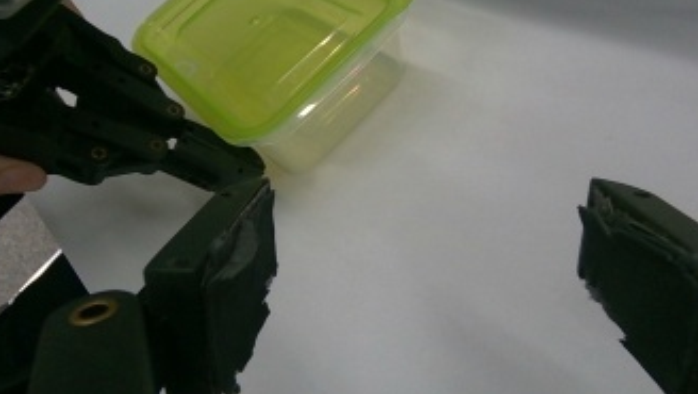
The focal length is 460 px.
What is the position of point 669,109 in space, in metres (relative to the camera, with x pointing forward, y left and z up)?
(0.180, -0.134, 0.036)

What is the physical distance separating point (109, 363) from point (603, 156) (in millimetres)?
186

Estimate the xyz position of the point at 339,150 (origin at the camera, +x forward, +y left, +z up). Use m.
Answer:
(0.240, 0.004, 0.024)

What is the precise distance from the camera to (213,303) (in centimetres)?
7.2

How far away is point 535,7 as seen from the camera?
234mm

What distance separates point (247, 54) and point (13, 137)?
106mm

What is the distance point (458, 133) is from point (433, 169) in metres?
0.022

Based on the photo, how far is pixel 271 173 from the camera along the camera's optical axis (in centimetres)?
25.0

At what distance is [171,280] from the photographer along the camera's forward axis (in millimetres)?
69

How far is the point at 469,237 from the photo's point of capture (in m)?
0.190

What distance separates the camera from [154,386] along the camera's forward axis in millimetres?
57

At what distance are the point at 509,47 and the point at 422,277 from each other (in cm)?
12.7

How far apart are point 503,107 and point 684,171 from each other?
3.14 inches

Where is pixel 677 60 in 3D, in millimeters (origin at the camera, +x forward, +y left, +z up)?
(188, -144, 60)

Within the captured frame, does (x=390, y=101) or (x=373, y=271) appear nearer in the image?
(x=373, y=271)

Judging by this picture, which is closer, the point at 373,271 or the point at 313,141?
the point at 373,271

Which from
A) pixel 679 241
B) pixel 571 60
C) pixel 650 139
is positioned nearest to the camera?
pixel 679 241

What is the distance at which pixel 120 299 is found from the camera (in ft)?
0.236

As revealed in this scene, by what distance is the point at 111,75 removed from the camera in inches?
8.07

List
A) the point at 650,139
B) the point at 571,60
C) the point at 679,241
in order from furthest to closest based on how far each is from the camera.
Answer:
the point at 571,60
the point at 650,139
the point at 679,241

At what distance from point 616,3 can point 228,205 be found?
0.222m

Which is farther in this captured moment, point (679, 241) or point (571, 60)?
point (571, 60)

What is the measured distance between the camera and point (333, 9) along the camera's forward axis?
0.224 meters
